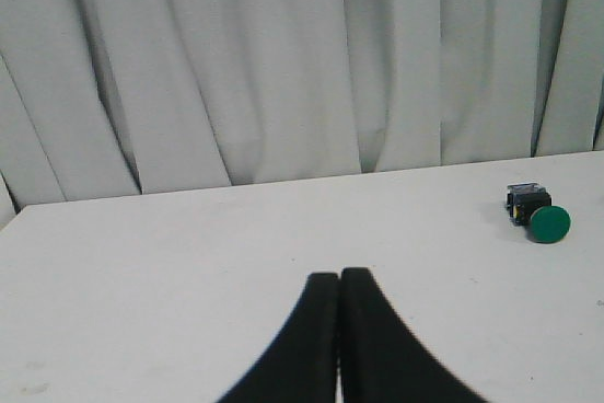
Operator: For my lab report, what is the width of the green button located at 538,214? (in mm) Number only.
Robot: 36
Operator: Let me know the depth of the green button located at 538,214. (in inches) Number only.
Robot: 20.3
